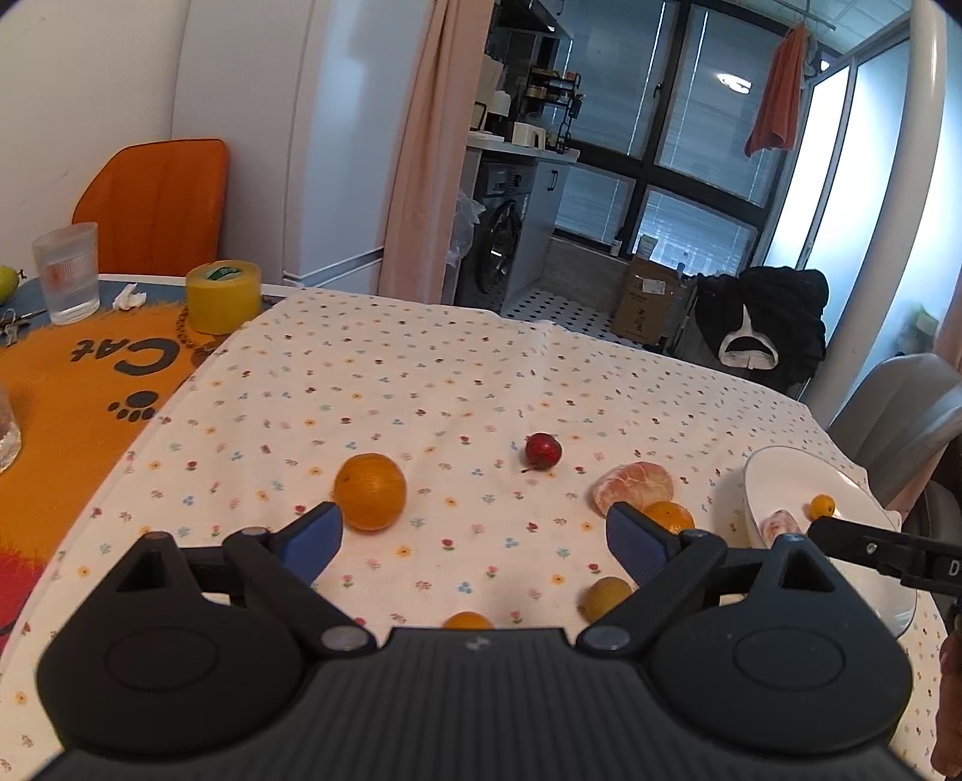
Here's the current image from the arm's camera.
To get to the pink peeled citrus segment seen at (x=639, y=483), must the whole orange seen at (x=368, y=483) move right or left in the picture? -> Right.
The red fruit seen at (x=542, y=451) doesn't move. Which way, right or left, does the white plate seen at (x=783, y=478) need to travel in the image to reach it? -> Left.
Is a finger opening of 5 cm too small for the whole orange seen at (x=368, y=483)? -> Nope.
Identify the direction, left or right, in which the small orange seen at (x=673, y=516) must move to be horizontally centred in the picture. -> Left.
